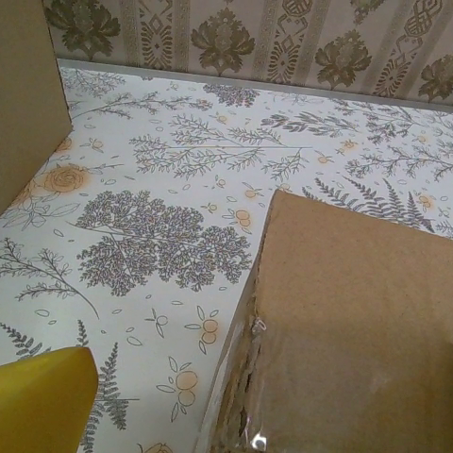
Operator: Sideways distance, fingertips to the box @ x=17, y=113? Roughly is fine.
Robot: Approximately 17 cm left.
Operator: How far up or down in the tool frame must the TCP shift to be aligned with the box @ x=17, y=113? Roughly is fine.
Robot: Move the gripper 3 cm up.
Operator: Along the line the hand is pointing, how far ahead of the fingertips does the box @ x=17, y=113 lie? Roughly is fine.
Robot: 18 cm ahead.
